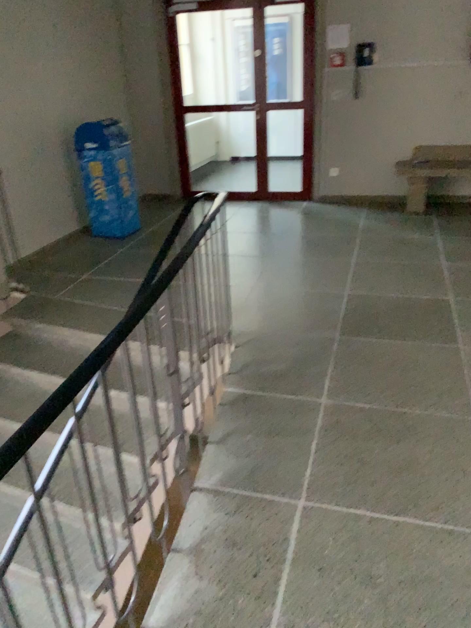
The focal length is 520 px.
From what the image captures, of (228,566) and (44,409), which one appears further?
(228,566)

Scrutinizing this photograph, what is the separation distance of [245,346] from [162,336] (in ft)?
1.88

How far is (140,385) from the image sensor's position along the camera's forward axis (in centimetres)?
292

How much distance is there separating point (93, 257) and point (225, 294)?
1839mm

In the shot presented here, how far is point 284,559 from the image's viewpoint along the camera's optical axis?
176 centimetres

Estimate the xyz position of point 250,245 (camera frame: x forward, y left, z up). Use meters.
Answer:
(4.83, -0.15, 0.57)

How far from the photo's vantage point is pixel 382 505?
6.37ft

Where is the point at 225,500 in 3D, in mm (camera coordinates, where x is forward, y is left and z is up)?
(2014, 34, -747)

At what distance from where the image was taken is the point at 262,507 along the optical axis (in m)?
1.97

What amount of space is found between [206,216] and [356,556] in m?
1.82

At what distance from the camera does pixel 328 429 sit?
238 centimetres

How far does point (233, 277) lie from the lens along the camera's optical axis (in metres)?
4.11

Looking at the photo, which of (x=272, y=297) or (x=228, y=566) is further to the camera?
(x=272, y=297)

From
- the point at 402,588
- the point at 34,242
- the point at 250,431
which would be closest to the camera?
the point at 402,588

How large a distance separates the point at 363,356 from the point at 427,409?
1.80ft

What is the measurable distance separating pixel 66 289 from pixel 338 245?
2.37m

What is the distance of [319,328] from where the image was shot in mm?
3248

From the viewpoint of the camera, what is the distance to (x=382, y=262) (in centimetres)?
422

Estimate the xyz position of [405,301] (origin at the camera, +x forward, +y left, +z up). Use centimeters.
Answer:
(352, -115, 4)

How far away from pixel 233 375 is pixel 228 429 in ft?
1.54

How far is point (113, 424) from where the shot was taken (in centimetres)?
290

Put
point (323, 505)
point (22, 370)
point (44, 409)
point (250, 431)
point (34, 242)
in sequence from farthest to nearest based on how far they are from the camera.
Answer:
point (34, 242)
point (22, 370)
point (250, 431)
point (323, 505)
point (44, 409)

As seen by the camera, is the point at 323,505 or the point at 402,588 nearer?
the point at 402,588
